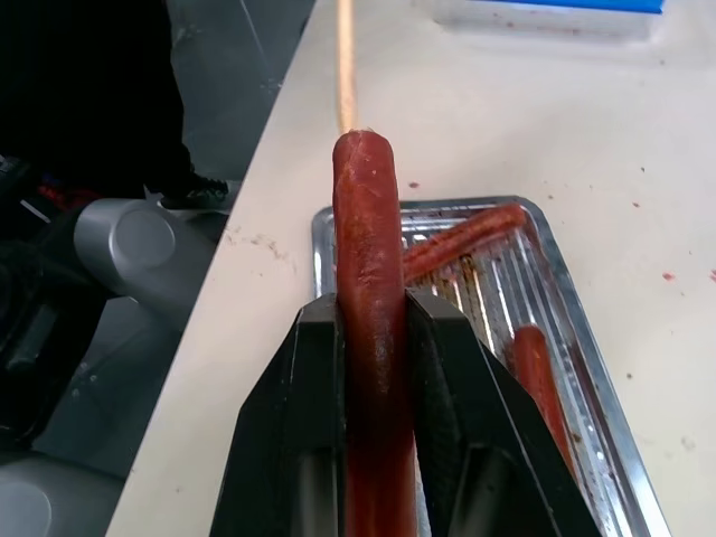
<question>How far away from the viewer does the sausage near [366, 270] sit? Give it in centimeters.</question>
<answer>9</answer>
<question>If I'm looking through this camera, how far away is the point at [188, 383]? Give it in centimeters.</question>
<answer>21</answer>
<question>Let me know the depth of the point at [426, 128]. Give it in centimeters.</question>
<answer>31</answer>
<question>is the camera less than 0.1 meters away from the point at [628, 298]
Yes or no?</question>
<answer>No.</answer>
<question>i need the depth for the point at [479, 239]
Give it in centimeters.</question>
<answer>24</answer>
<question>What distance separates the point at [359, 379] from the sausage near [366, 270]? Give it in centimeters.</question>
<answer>2</answer>
